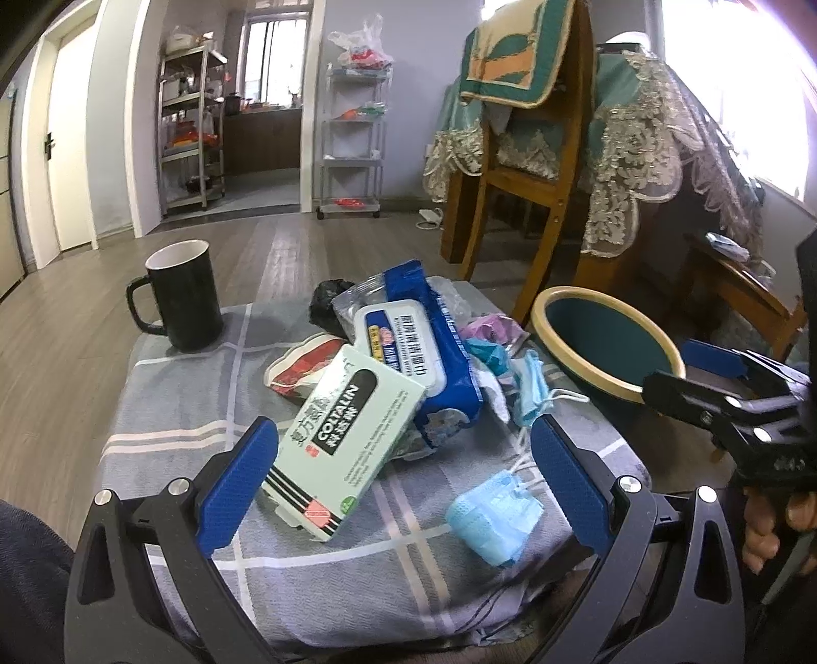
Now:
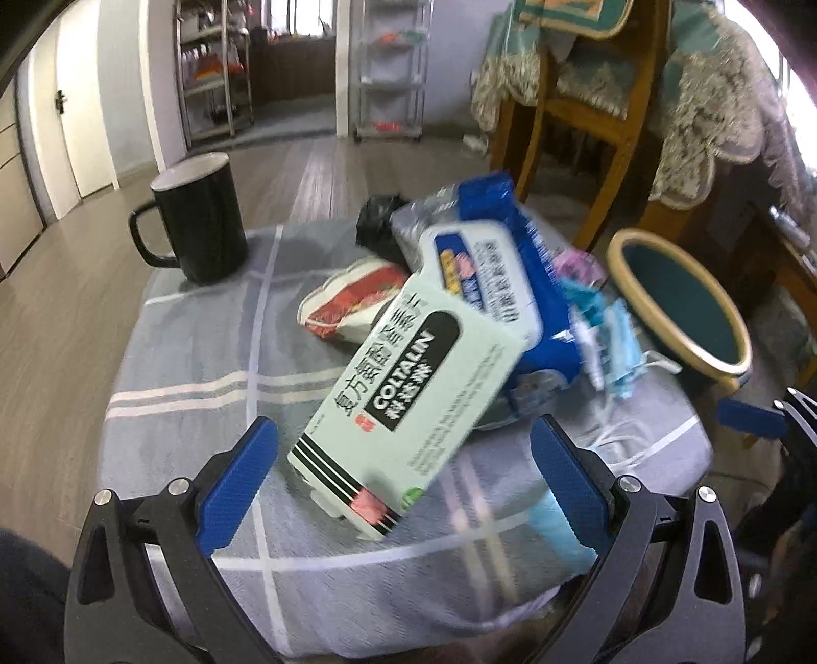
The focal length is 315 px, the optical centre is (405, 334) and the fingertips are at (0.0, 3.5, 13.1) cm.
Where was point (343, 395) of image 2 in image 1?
[297, 431]
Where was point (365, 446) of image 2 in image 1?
[313, 467]
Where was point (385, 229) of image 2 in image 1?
[331, 309]
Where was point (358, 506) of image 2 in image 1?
[309, 513]
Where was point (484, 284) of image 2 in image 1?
[401, 348]
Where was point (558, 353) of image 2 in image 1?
[461, 395]
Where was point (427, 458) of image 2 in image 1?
[357, 474]
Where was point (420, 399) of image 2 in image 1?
[350, 431]
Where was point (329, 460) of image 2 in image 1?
[288, 481]
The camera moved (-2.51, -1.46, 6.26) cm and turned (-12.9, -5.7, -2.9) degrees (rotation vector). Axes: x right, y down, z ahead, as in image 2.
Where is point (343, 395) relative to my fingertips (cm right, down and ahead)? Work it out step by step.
In image 1: (297, 431)
Lens distortion: too large to triangulate
Depth ~ 16.0 cm
Right of the camera = (x - centre x) * depth / focal length = (343 - 405) * 16.0 / 315 = -3.1 cm
Down from the camera = (y - centre y) * depth / focal length = (395 - 334) * 16.0 / 315 = 3.1 cm
Offset = (right, down, depth) - fingertips = (-3.1, 3.1, 16.0) - (0.0, 3.5, 13.1) = (-3.1, -0.4, 2.9) cm
Between the fingers? no
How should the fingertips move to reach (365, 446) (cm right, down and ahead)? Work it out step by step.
In image 1: (313, 467)
Lens distortion: too large to triangulate
Depth ~ 15.0 cm
Right of the camera ~ -2.0 cm
Down from the camera ~ 5.6 cm
Offset = (right, down, depth) - fingertips = (-2.0, 5.6, 15.0) - (0.0, 3.5, 13.1) = (-2.0, 2.1, 1.9) cm
Between the fingers? no
